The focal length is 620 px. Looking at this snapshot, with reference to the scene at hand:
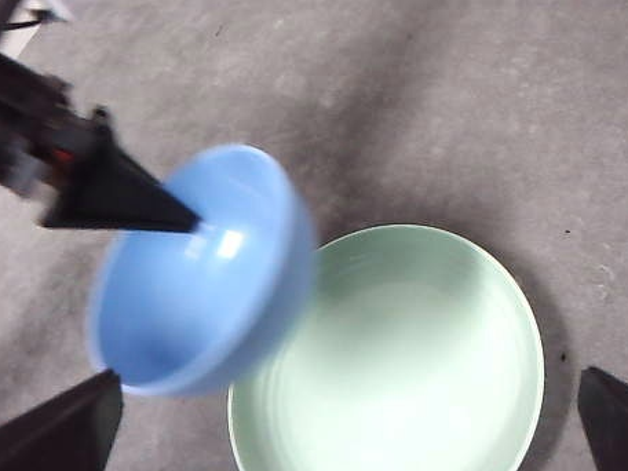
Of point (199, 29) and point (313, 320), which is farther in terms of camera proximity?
point (199, 29)

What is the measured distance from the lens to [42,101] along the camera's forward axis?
12.35 inches

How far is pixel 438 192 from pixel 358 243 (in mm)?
72

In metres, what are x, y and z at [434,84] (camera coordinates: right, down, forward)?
(0.096, -0.121, 0.492)

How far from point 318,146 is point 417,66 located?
10.5 centimetres

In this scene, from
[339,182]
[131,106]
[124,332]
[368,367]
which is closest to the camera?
[124,332]

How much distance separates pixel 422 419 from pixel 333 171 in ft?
0.699

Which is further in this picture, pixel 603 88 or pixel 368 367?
pixel 603 88

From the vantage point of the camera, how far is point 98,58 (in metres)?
0.743

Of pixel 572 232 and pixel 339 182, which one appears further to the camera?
pixel 339 182

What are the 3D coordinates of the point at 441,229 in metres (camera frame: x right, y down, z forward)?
(0.088, -0.004, 0.424)

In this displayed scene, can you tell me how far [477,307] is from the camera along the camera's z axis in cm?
37.5

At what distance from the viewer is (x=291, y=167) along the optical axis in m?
0.518

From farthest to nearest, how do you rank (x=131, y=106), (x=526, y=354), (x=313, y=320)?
(x=131, y=106) > (x=313, y=320) > (x=526, y=354)

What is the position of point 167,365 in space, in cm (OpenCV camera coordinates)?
(-8.1, 7.2, 34.9)

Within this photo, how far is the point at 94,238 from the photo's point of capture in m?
0.585

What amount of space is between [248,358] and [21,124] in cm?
15.6

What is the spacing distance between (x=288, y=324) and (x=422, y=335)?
11.5 centimetres

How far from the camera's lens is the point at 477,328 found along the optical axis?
14.59 inches

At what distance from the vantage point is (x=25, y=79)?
31.4 centimetres

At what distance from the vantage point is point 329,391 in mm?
391

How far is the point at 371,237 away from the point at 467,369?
10.8 centimetres

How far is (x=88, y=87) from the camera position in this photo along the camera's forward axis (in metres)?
0.722
